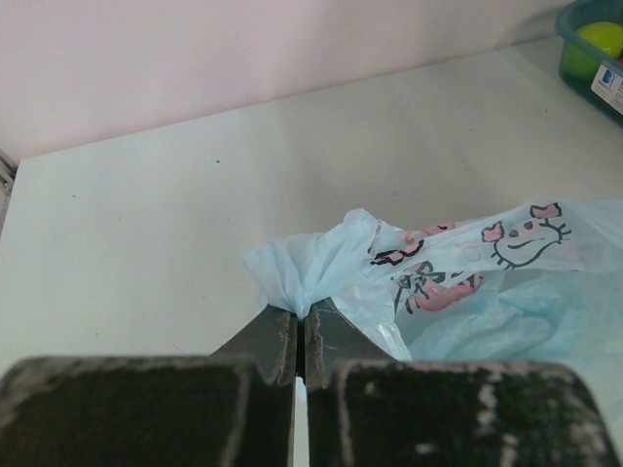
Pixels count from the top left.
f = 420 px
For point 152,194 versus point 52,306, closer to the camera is point 52,306.
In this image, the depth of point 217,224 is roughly 0.535 meters.
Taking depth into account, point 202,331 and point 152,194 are 0.228 meters apart.
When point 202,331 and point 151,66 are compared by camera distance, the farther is point 151,66.
